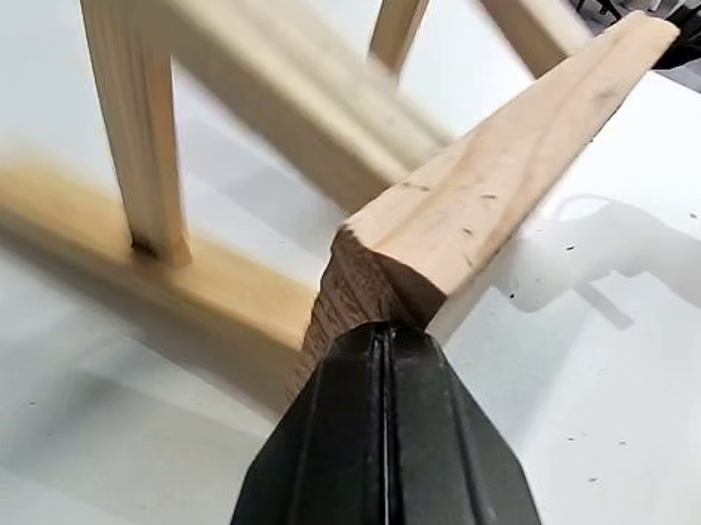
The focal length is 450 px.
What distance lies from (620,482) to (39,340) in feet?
0.891

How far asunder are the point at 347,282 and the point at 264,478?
0.154 ft

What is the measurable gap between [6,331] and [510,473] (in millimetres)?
222

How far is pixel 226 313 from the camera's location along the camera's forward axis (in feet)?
0.667

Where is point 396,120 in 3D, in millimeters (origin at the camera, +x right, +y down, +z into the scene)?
(14, -44, 144)

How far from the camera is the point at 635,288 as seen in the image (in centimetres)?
29.9

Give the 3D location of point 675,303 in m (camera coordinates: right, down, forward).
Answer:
(0.220, 0.028, 0.296)

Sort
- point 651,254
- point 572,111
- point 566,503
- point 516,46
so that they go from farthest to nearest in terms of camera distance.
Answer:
point 651,254 → point 516,46 → point 566,503 → point 572,111

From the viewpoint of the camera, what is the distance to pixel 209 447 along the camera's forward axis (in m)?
0.179

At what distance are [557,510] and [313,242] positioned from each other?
0.618 ft

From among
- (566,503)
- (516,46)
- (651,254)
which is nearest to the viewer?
(566,503)

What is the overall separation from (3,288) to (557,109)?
0.243 metres

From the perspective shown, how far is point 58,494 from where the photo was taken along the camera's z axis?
0.161 m

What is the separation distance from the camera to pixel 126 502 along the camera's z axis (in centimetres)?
16.3

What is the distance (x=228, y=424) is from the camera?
0.609 feet

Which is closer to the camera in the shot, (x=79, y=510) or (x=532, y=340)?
(x=79, y=510)

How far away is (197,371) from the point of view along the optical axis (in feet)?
0.654

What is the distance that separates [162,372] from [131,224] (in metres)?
0.069

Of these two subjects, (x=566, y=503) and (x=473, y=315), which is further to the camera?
(x=473, y=315)

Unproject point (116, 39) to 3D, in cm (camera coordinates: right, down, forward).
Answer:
(-7.1, -6.7, 14.7)

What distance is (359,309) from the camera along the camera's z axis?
0.100m

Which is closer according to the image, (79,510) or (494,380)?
(79,510)

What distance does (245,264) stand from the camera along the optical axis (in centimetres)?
22.5
